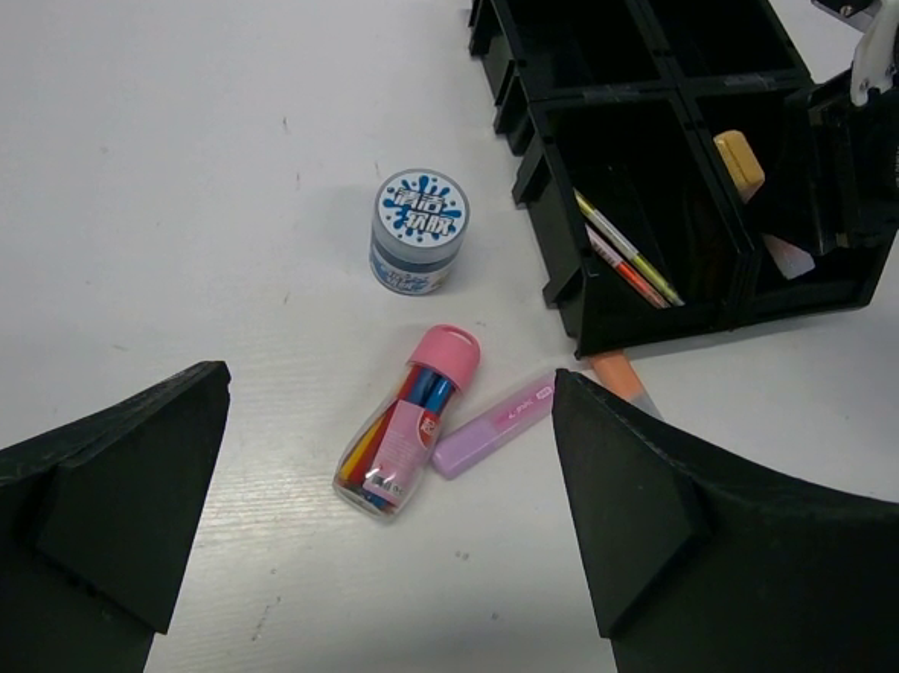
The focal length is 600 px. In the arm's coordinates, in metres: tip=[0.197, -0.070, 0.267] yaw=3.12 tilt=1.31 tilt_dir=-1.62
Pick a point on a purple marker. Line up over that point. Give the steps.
Purple marker: pixel (527, 405)
Where the gripper would land: (356, 494)
Error right in the picture: about 0.114 m
Error up in the picture: about 0.063 m
Picture right, in the arm's axes = (cos(yaw), sin(yaw)) = (cos(3.12), sin(3.12)) = (-1.000, 0.022)
Picture up, in the arm's axes = (-sin(yaw), cos(yaw)) = (-0.022, -1.000)
Move = error right * picture right + error up * picture up = 0.114 * (-1.000, 0.022) + 0.063 * (-0.022, -1.000) = (-0.115, -0.060) m
Target = tip + move = (0.197, -0.070) + (-0.115, -0.060) = (0.082, -0.130) m
Distance to move = sqrt((-0.115)^2 + (-0.060)^2) = 0.130 m
Lined up to begin with (within 0.02 m)? 0.130 >= 0.02, so no
